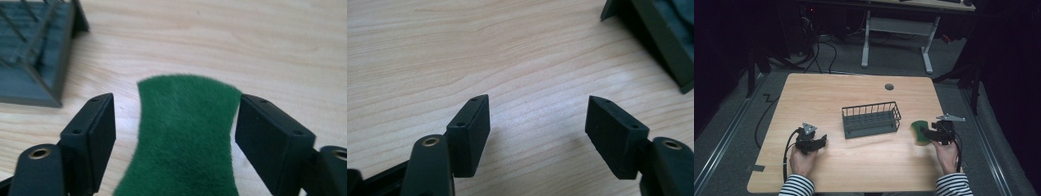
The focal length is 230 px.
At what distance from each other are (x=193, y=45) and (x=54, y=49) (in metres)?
0.126

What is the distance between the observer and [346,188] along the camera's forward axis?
55 mm

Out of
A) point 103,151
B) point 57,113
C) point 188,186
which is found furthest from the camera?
point 57,113

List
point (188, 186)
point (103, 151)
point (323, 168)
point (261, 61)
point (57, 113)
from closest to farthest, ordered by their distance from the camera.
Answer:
point (323, 168)
point (103, 151)
point (188, 186)
point (57, 113)
point (261, 61)

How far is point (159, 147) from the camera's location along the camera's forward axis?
0.459 ft

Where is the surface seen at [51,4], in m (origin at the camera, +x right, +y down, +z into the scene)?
(-0.092, -0.070, 0.164)

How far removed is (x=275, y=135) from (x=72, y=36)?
22.1cm

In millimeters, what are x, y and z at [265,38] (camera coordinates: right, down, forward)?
(87, -56, 221)

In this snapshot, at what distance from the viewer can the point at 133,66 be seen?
208 mm

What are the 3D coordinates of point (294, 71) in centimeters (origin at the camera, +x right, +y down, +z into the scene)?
(10.4, -2.3, 20.2)

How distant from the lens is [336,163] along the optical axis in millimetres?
64

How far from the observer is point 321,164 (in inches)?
2.57

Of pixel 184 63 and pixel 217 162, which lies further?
pixel 184 63

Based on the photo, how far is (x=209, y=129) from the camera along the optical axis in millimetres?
144

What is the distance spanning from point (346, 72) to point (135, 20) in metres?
0.201

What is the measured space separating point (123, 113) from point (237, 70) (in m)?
0.106

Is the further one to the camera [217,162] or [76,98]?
[76,98]

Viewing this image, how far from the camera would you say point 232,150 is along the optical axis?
168mm

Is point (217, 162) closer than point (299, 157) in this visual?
No

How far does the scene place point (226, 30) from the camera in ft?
0.750

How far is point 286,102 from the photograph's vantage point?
18.7 centimetres

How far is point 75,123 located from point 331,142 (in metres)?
0.177

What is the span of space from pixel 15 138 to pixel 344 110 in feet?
0.858
